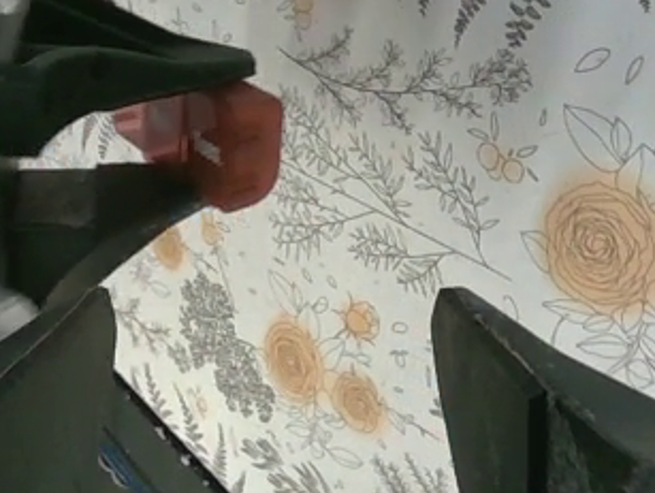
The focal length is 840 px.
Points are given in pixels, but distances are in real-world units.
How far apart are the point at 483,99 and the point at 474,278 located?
6.5 cm

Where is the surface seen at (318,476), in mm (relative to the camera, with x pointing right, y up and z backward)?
(-5, -108, -401)

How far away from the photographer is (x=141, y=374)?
1.665 ft

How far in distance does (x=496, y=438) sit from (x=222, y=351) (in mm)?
334

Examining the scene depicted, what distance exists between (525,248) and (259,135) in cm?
9.8

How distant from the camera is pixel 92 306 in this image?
0.135 metres

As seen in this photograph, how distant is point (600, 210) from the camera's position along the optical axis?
0.868ft

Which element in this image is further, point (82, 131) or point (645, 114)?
point (82, 131)

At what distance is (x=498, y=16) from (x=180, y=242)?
0.748 feet

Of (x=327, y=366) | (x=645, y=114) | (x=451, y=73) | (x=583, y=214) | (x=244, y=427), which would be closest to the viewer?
(x=645, y=114)

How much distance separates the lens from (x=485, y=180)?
0.293 m

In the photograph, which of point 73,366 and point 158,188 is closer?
point 73,366

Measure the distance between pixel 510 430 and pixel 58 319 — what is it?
0.214 ft

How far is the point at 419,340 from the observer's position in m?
0.333

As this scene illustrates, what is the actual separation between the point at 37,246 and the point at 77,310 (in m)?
0.134

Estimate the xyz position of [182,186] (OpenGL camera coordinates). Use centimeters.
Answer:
(-5.1, 2.1, -29.2)

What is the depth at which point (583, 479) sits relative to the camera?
0.263 ft

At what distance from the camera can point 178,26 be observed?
401 millimetres

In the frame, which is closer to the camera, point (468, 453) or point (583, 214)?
point (468, 453)

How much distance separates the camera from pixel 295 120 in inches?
14.01

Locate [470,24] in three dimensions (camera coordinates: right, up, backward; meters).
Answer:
(0.048, 0.075, -0.282)

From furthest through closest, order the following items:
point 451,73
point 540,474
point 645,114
1. point 451,73
2. point 645,114
3. point 540,474

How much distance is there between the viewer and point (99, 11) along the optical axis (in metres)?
0.271
